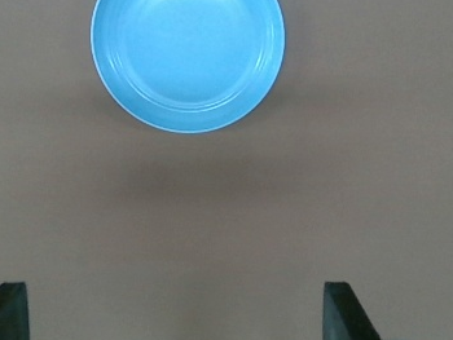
> distance camera the blue plate at pixel (188, 27)
about 52.9 cm
> how far up or down should you move the gripper, in its own frame, to line up on the blue plate at pixel (188, 27)?
up by 11.0 cm
